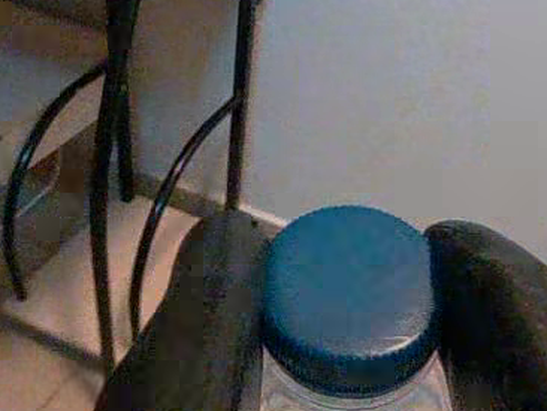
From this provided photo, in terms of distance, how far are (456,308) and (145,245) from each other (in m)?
0.682

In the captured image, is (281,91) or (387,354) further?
(281,91)

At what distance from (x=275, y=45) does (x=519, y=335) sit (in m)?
0.815

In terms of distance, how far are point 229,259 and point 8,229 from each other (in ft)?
2.666

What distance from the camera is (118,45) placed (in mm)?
565

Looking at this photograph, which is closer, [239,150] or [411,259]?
[411,259]

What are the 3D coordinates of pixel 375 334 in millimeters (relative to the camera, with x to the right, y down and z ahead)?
(13, 17, 79)

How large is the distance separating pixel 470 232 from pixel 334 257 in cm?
2.0

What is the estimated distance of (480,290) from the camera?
7.6 cm

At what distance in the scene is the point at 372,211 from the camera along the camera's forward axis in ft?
0.308

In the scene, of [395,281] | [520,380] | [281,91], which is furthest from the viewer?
[281,91]

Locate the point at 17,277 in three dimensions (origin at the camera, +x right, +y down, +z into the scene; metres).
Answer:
(-0.359, 0.100, 0.869)

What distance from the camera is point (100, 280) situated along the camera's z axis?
69.9cm

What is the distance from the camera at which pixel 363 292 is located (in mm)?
83

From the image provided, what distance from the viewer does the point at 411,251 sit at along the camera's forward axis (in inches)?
3.46

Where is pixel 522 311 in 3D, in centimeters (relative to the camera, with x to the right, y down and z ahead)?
(2.9, 1.2, 6.8)

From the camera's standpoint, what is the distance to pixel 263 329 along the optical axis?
3.19 inches

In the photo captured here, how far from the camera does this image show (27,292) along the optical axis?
0.919m

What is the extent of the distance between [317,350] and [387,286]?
14 millimetres

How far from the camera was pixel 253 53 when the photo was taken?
863mm

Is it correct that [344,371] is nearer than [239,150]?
Yes

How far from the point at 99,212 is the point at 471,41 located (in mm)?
482

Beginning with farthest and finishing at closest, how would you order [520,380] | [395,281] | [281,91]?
1. [281,91]
2. [395,281]
3. [520,380]
